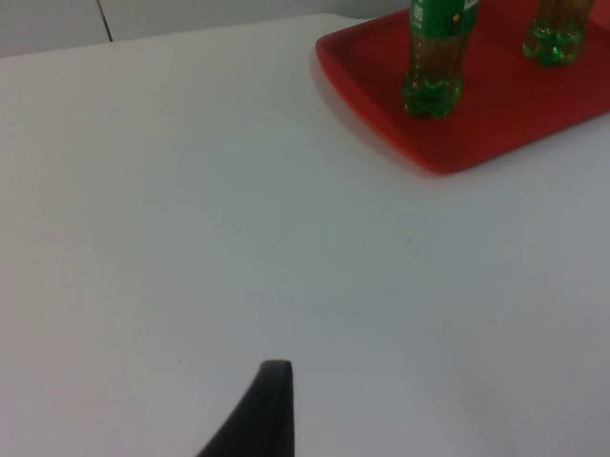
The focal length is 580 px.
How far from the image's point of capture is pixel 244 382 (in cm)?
43.1

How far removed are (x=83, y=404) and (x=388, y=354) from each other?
22.5 centimetres

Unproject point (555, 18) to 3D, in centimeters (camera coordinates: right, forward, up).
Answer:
(26.2, 62.7, 23.5)

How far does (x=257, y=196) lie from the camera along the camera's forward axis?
55.1 centimetres

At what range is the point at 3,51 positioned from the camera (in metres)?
0.705

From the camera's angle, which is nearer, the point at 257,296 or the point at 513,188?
the point at 257,296

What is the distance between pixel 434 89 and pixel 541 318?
0.251 metres

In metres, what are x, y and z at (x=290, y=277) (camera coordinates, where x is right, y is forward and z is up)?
(-0.016, 0.490, -0.033)

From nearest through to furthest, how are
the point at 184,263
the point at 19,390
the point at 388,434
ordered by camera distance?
the point at 388,434 < the point at 19,390 < the point at 184,263

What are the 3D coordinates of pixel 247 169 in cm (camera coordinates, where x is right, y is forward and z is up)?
(-6.1, 57.5, 6.8)

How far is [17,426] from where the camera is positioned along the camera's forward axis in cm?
41.5

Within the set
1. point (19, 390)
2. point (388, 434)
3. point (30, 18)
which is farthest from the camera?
point (30, 18)

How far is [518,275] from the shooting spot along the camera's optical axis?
0.485 meters

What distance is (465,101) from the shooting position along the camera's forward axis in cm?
62.6

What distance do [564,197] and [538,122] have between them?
101 millimetres

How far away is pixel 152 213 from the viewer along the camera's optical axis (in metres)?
0.542

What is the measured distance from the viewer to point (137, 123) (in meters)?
0.626

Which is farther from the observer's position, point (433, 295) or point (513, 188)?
point (513, 188)

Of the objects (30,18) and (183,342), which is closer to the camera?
(183,342)

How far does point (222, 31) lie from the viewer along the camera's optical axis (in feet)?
2.417

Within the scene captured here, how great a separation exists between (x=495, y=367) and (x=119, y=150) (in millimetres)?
413

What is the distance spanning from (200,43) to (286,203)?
293 millimetres

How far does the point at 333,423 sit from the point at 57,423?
19.4 centimetres
